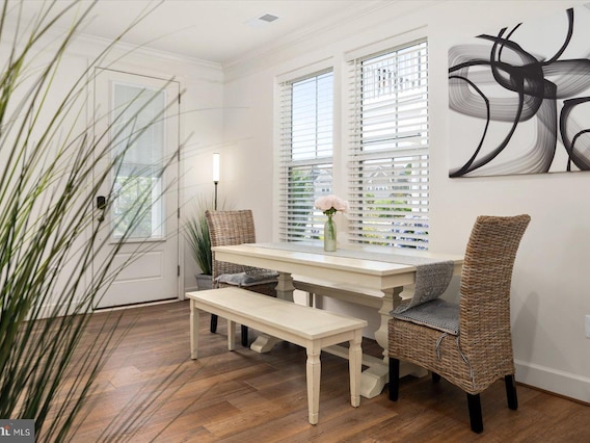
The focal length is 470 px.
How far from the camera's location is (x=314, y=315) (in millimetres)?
2688

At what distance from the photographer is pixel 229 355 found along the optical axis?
3340mm

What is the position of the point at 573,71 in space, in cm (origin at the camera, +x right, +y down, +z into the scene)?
(154, -83, 259)

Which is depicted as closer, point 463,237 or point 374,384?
point 374,384

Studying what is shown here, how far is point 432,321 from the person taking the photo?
7.80 ft

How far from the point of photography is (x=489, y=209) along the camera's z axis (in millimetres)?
3004

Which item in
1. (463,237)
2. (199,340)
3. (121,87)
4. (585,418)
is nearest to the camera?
(585,418)

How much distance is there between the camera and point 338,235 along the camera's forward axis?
160 inches

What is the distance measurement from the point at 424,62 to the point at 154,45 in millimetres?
2850

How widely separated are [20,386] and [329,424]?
204 cm

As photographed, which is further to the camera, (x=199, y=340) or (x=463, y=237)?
(x=199, y=340)

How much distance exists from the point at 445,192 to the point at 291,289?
4.40ft

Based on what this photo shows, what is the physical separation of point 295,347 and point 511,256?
179cm

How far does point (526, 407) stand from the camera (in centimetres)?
249

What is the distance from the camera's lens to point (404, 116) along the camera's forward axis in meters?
3.59

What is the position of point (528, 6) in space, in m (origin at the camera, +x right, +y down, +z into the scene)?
(1.39, -1.27, 2.79)

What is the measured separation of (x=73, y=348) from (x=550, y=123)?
2861mm

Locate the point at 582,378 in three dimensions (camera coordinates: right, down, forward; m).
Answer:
(1.58, 0.86, 2.58)

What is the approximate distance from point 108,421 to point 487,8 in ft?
10.7

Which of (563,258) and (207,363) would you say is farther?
(207,363)

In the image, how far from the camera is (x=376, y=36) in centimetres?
374

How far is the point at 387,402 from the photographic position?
255 cm

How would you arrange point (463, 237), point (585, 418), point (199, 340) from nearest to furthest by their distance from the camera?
1. point (585, 418)
2. point (463, 237)
3. point (199, 340)
